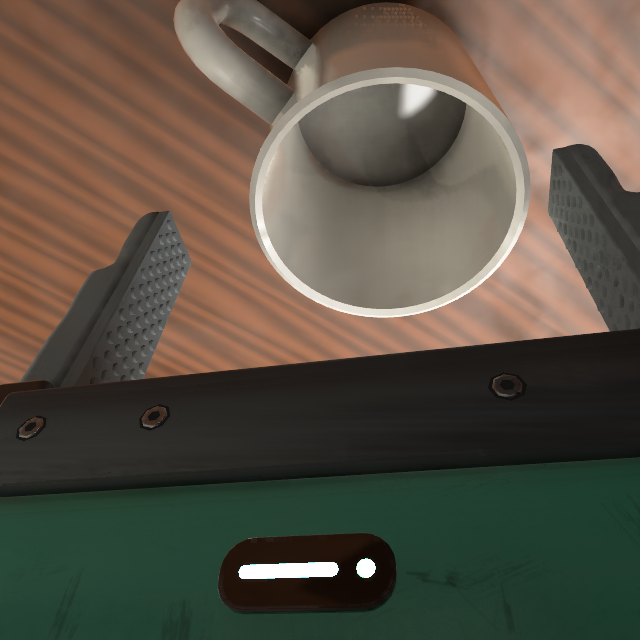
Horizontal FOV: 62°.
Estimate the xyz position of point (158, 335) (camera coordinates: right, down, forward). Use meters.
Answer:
(-0.045, 0.004, 0.148)

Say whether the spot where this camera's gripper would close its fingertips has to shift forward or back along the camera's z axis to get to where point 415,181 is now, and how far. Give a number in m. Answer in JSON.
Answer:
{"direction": "forward", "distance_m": 0.062}

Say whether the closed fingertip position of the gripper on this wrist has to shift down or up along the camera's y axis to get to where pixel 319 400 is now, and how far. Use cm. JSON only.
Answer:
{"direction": "down", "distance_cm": 4.4}

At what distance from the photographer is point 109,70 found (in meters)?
0.21

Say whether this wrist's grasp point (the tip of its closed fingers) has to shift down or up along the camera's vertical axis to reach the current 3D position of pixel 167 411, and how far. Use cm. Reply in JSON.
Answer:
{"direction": "down", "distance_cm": 4.7}

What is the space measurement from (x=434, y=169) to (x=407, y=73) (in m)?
0.10

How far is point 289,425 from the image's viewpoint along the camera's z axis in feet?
0.24

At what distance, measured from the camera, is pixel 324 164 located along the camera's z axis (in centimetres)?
22.4

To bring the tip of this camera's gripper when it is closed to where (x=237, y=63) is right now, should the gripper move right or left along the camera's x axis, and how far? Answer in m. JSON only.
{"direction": "left", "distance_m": 0.031}

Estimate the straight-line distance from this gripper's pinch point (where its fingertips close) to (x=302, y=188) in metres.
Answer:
0.04

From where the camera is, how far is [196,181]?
0.785 feet

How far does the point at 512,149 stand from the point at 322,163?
104 millimetres

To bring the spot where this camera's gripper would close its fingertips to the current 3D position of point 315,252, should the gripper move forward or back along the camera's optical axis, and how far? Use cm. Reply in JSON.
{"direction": "forward", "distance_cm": 2.0}

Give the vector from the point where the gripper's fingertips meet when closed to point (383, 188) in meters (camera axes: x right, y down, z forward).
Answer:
(0.017, -0.023, 0.066)

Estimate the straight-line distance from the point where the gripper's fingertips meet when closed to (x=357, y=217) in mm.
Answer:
49

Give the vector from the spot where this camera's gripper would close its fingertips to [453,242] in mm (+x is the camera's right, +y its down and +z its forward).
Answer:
(34, 7, 18)

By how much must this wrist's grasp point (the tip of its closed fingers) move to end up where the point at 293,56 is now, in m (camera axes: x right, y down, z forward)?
(-0.019, -0.056, 0.019)

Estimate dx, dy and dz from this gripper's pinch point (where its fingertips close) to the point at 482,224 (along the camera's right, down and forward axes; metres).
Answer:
(0.041, 0.003, 0.007)

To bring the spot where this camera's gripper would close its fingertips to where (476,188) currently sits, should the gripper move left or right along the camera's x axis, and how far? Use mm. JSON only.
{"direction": "right", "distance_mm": 42}

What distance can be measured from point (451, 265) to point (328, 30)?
88mm
